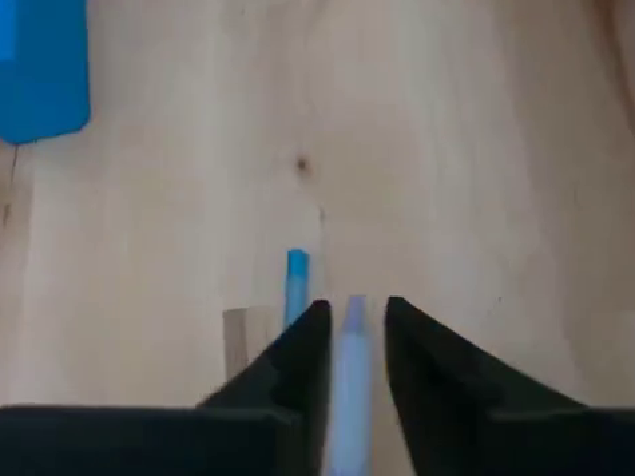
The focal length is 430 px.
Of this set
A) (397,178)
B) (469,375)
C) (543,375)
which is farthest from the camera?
(397,178)

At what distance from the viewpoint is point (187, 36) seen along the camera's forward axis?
0.701 feet

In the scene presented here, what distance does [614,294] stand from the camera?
0.16 metres

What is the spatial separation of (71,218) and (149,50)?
91 millimetres

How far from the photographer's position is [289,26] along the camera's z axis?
0.683 feet

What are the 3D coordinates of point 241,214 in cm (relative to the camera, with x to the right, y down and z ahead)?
(-3.3, -1.0, 18.8)

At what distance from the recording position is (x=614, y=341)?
0.16 meters

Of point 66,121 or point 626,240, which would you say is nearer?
point 626,240

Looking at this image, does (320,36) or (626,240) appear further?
(320,36)

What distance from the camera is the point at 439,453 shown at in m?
0.07

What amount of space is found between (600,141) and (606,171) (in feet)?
0.04

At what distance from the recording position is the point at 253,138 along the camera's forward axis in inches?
7.71

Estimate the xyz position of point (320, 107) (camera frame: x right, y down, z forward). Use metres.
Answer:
(0.001, -0.059, 0.196)

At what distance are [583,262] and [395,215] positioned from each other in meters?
0.07

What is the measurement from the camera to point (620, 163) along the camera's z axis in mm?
174

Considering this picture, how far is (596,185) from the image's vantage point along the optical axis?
0.567 ft

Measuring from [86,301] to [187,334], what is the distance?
0.05 m

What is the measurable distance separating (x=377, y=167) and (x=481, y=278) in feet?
0.20

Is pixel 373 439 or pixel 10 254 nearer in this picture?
pixel 373 439

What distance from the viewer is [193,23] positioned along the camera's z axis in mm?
215

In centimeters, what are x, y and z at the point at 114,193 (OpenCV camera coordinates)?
(-9.3, -2.1, 19.7)

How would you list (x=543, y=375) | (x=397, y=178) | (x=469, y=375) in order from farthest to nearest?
1. (x=397, y=178)
2. (x=543, y=375)
3. (x=469, y=375)

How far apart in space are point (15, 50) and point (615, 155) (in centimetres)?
24.1
